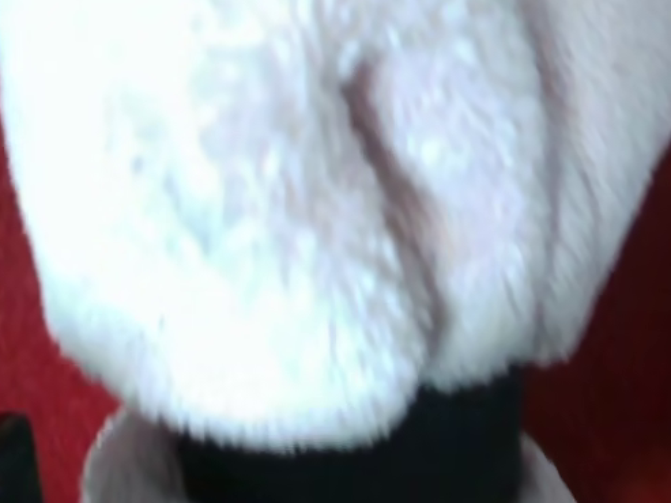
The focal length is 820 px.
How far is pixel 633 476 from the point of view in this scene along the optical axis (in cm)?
16.5

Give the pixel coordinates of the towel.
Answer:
(327, 201)

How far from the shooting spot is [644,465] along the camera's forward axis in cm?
16.5

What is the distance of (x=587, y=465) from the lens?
0.545ft

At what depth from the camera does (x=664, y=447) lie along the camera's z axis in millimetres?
164

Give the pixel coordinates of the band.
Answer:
(353, 492)
